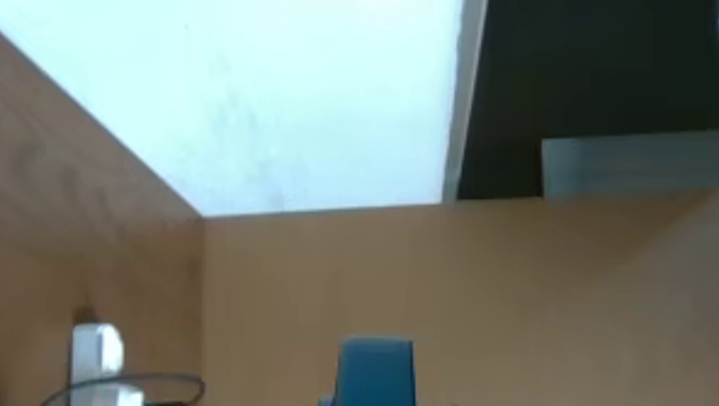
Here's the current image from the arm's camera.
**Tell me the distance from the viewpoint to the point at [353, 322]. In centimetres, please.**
Roughly 111.2 cm.

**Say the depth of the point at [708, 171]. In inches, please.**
I'd estimate 43.3 in.

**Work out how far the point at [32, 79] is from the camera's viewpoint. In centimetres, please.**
67.6 cm.

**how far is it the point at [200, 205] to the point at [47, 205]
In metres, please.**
0.454 m or so.

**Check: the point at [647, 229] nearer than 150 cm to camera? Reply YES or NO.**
YES.

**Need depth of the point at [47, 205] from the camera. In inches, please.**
I'd estimate 26.9 in.

